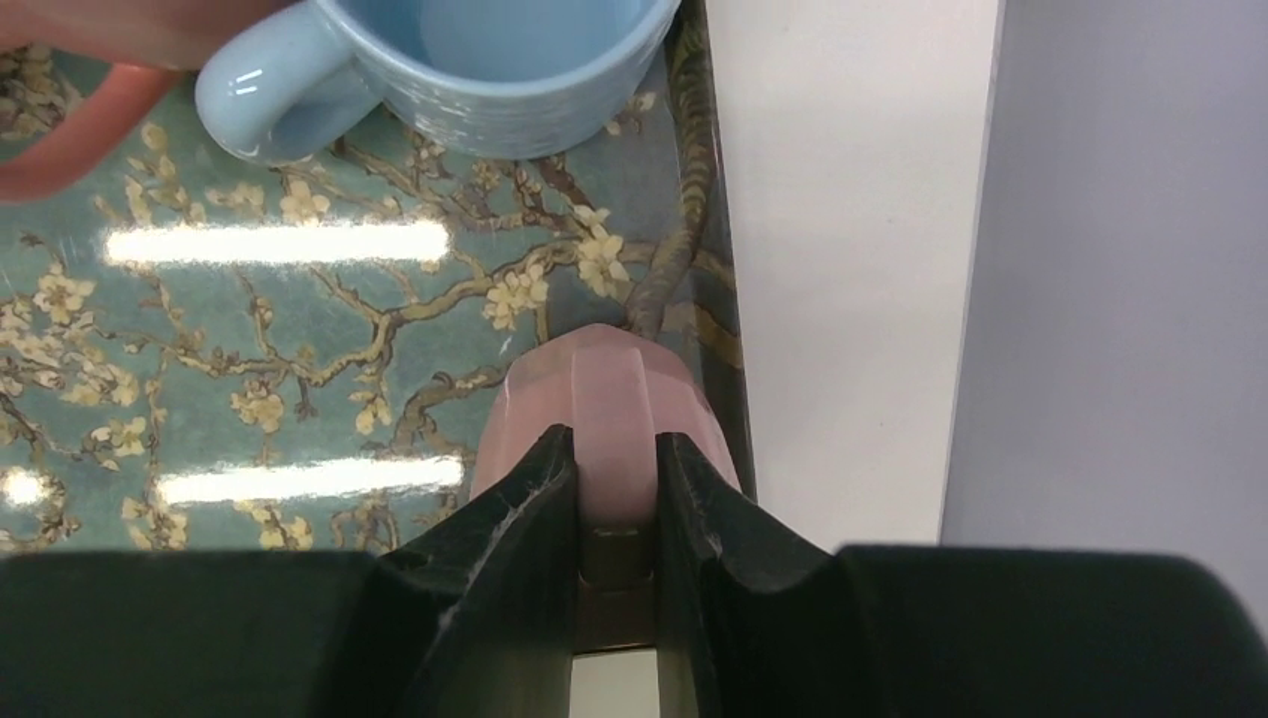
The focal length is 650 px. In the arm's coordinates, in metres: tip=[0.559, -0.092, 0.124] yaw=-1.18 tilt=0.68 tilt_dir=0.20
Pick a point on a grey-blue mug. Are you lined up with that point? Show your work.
Grey-blue mug: pixel (358, 59)
Spot straight below the gripper: (618, 434)
Error right in the image ≈ -0.058 m
Error up in the image ≈ 0.083 m
Image right, in the arm's axes = (cos(yaw), sin(yaw)) = (cos(-1.18), sin(-1.18)) = (0.381, -0.925)
Image up, in the arm's axes = (-sin(yaw), cos(yaw)) = (0.925, 0.381)
Move = error right × image right + error up × image up = -0.058 × (0.381, -0.925) + 0.083 × (0.925, 0.381) = (0.055, 0.085) m
Target = tip + move = (0.559, -0.092) + (0.055, 0.085) = (0.614, -0.007) m
Length of the move = √(0.055² + 0.085²) = 0.101 m
Lined up (within 0.02 m)? 0.101 ≥ 0.02, so no
